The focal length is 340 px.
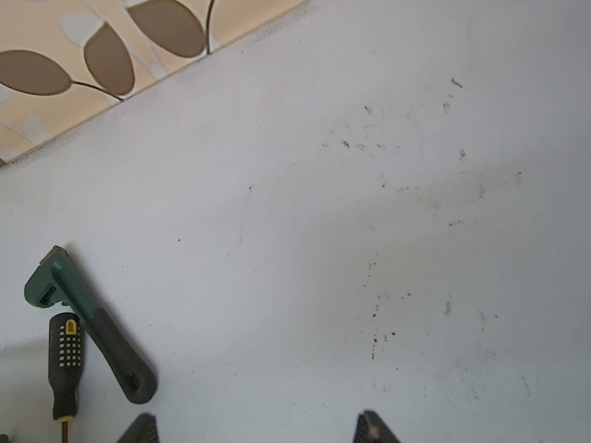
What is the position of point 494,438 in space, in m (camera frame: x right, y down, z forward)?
(0.108, 0.113, 0.198)

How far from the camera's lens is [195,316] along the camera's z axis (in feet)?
0.951

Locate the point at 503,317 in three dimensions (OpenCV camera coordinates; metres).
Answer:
(0.124, 0.055, 0.223)

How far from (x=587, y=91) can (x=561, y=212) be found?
0.300ft

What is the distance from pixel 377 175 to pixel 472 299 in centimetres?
11.2

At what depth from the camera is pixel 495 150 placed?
10.66 inches

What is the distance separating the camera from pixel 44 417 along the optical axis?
295 mm

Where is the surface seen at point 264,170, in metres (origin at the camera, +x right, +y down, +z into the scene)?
(-0.031, -0.046, 0.335)

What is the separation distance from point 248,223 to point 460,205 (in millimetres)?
169

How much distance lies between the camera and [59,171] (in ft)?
1.536

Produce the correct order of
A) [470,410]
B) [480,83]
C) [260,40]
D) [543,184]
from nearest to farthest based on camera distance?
[470,410], [543,184], [480,83], [260,40]

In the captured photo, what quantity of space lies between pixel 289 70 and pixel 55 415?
1.284ft

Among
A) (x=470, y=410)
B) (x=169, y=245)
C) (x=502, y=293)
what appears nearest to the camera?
(x=470, y=410)

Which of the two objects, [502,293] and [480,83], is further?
[480,83]

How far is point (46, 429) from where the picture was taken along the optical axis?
0.288m

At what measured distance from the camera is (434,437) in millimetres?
206

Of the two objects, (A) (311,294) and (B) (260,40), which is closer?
(A) (311,294)

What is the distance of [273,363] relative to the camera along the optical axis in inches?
9.93

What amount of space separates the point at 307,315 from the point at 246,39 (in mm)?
342

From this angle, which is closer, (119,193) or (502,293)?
(502,293)

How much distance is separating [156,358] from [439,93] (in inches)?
12.67

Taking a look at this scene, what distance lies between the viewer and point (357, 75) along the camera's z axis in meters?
0.348

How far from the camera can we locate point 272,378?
0.248 meters
